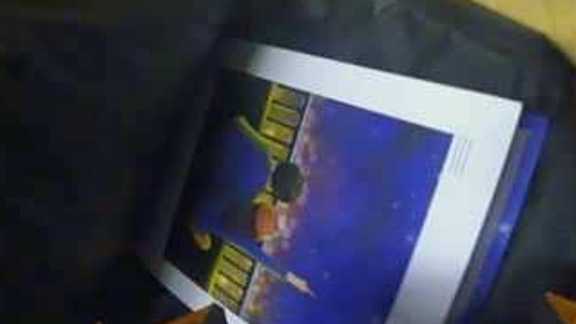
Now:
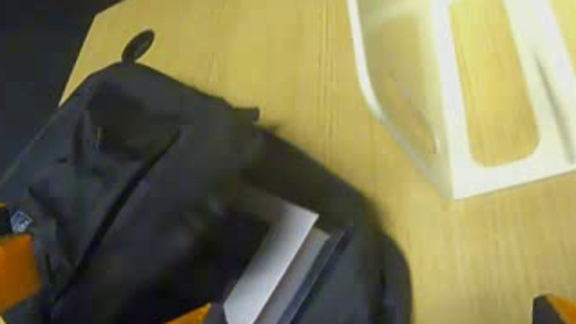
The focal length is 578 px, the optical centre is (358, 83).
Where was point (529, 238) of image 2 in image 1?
out of view
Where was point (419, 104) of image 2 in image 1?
out of view
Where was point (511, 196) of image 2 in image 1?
out of view
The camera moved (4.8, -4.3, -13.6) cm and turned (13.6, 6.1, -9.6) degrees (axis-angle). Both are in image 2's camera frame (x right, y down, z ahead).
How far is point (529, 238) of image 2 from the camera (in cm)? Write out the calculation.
Match in image 1: out of view, so can't triangulate
Depth ≈ 31.8 cm
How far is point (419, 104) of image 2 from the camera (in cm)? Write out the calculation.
Match in image 1: out of view, so can't triangulate
Depth ≈ 34.1 cm
